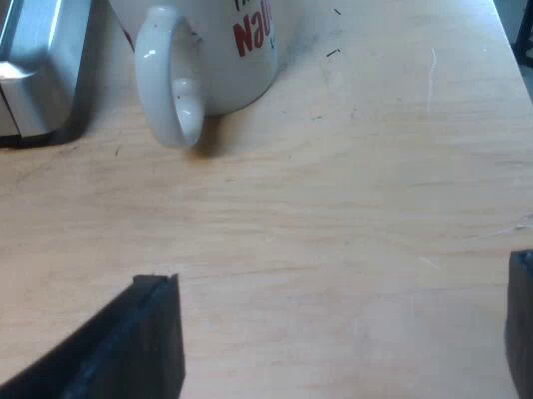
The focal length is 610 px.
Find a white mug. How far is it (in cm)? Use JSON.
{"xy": [190, 15], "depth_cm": 29.4}
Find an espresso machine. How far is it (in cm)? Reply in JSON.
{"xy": [40, 30], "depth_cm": 33.1}
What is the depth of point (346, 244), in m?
0.309
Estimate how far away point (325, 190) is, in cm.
32.8
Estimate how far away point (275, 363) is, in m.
0.276
